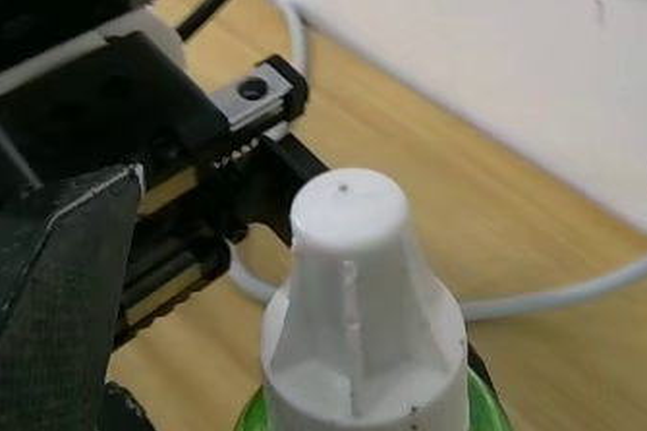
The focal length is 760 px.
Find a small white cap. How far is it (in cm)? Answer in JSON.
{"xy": [362, 333], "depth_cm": 9.9}
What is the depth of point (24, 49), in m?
0.128
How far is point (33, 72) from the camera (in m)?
0.142
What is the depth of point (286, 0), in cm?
44.3
